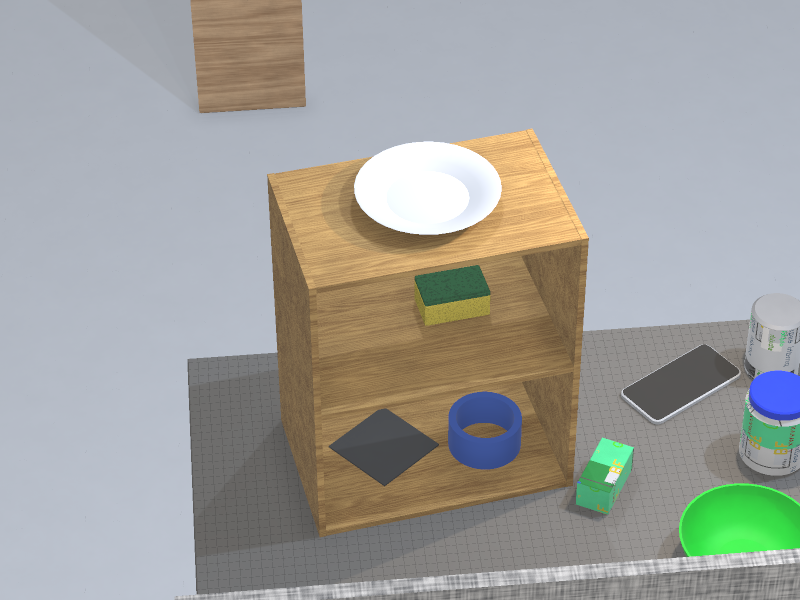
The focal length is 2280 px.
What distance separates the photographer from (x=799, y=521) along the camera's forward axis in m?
2.847

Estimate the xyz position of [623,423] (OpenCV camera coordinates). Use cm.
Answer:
(29.7, 16.4, 302.8)

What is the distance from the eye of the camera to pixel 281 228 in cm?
272.1

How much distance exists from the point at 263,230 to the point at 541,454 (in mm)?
1840

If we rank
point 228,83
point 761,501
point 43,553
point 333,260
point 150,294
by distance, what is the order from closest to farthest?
point 333,260, point 761,501, point 43,553, point 150,294, point 228,83

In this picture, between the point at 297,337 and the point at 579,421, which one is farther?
the point at 579,421

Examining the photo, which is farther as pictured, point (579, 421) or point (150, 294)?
point (150, 294)

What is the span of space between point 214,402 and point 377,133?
197.4cm

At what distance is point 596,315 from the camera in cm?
451.9

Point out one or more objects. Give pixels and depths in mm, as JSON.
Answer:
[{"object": "sponge", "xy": [452, 295], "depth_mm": 2840}, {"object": "box", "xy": [604, 476], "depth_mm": 2898}]

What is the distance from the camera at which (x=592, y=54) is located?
5.174 m

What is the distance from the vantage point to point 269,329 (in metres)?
4.494

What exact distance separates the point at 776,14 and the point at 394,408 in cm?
254.6

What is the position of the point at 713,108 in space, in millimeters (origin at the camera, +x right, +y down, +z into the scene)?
(692, -422, 5021)

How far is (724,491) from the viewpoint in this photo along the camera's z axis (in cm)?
287.3

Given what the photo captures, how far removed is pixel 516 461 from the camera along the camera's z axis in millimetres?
2965

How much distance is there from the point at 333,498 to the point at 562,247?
1.610 ft

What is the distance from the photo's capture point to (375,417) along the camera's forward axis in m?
3.023
